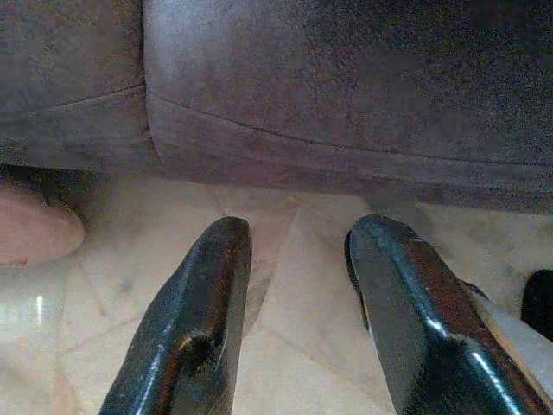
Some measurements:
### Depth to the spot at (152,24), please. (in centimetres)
26.9

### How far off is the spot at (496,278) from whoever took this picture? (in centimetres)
61.8

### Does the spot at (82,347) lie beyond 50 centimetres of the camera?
Yes

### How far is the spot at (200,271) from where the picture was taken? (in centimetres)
6.9

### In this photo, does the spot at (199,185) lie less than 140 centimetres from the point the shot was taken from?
Yes

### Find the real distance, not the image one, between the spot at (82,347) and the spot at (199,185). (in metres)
0.403

